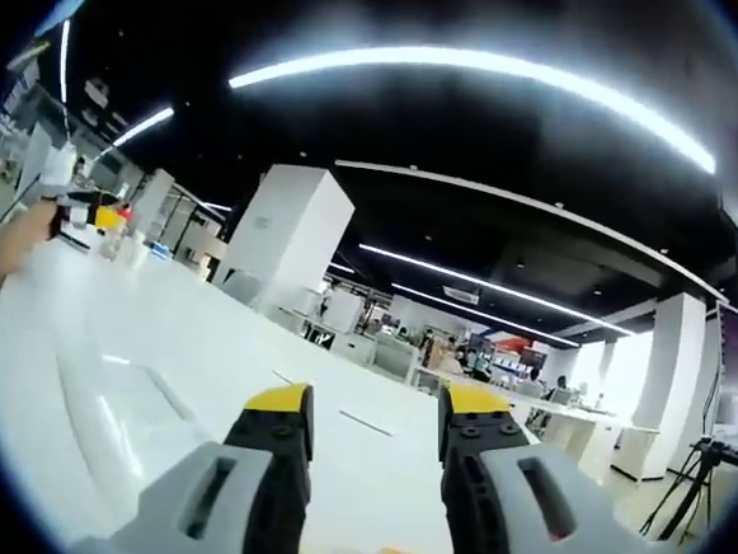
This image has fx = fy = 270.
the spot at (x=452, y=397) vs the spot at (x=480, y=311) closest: The spot at (x=452, y=397).
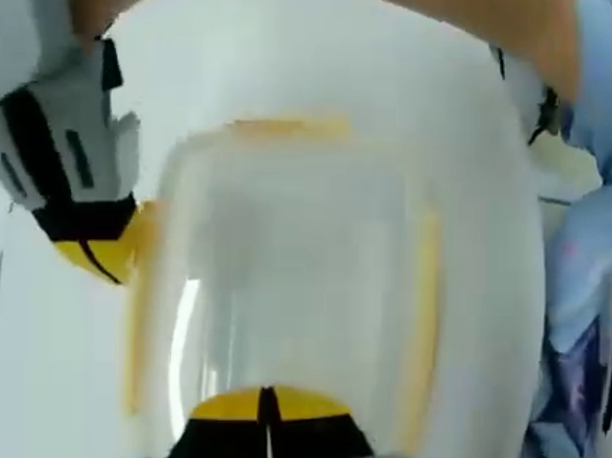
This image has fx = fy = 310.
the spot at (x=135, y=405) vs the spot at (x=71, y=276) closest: The spot at (x=135, y=405).
